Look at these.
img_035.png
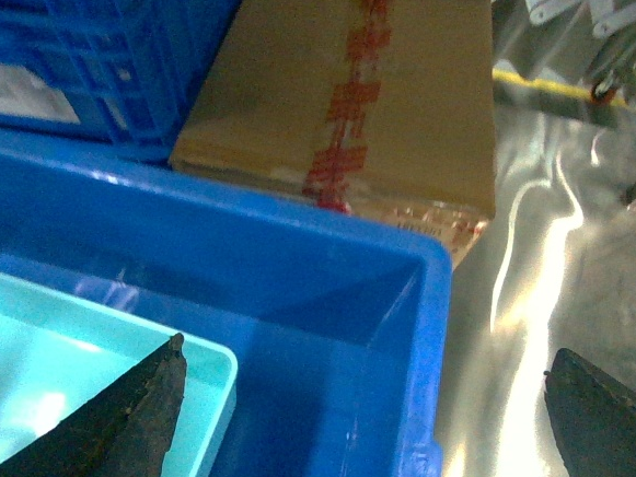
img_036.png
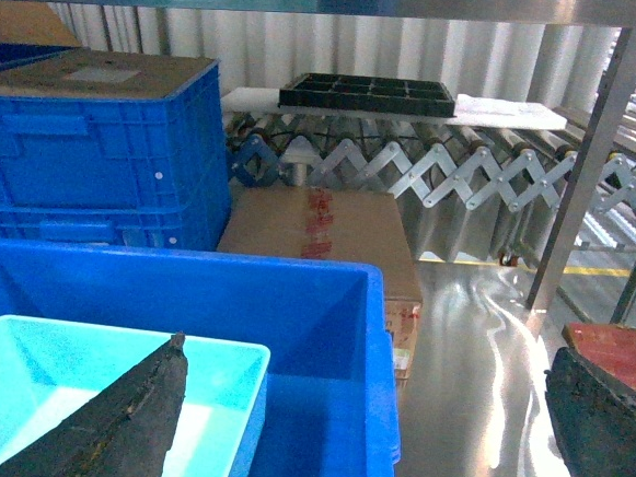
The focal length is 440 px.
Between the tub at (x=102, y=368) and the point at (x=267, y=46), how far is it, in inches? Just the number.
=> 53.3
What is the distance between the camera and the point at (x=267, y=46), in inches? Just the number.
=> 62.3
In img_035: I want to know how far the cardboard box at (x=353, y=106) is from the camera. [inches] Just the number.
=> 22.1
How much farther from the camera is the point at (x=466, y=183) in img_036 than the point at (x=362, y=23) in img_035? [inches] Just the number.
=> 18.2
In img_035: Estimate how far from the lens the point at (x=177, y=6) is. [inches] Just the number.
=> 19.6
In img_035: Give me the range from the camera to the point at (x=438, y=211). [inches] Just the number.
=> 20.1
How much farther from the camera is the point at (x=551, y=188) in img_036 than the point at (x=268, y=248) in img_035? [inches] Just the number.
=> 31.1
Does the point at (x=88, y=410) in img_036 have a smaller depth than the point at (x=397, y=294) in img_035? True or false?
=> True
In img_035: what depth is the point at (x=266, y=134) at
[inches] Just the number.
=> 20.8
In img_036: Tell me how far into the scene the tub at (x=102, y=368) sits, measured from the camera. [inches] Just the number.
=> 20.4
